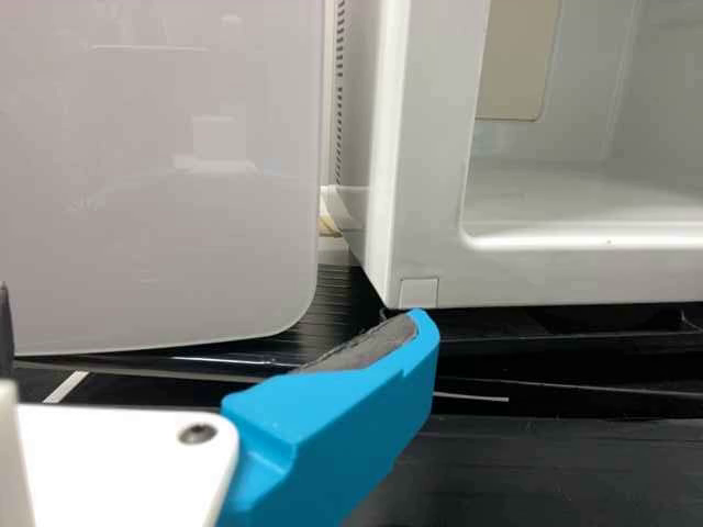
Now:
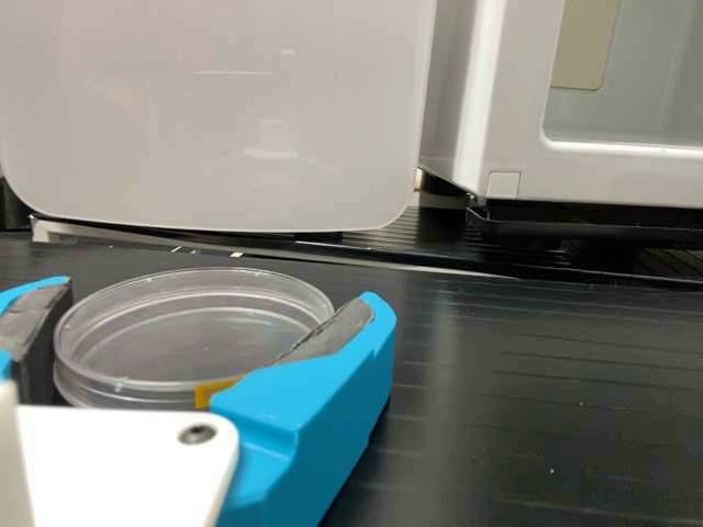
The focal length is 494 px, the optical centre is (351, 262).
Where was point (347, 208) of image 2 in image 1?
[237, 317]
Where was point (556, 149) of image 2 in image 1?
[479, 249]
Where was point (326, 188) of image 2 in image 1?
[208, 296]
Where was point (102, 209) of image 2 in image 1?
out of view
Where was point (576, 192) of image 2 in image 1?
[504, 296]
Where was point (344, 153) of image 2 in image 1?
[226, 255]
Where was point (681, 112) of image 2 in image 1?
[612, 167]
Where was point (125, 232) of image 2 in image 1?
out of view
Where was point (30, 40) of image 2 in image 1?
out of view
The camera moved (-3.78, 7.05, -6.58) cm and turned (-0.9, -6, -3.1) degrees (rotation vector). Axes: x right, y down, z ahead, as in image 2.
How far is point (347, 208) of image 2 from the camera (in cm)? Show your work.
In image 1: (237, 317)
Lens distortion: small
Without the rotation = (237, 317) rotated by (0.9, 6, 3.1) degrees = (288, 303)
Shift in y = 303 − 208 = 95 px
Pixels from centre = 303 − 262 = 41 px
Depth = (focal length × move down − pixels from centre × move ahead) ÷ shift = (494 × 7.05 − 41 × (-6.58)) ÷ 95 = (3482.7 − (-269.78)) ÷ 95 = 3752.48 ÷ 95 = 39.5 cm
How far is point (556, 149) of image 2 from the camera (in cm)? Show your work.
In image 1: (479, 249)
Lens distortion: small
Without the rotation = (479, 249) rotated by (0.9, 6, 3.1) degrees = (537, 249)
Shift in y = 249 − 149 = 100 px
Pixels from centre = 249 − 262 = -13 px
Depth = (focal length × move down − pixels from centre × move ahead) ÷ shift = (494 × 7.05 − (-13) × (-6.58)) ÷ 100 = (3482.7 − 85.54) ÷ 100 = 3397.16 ÷ 100 = 34.0 cm
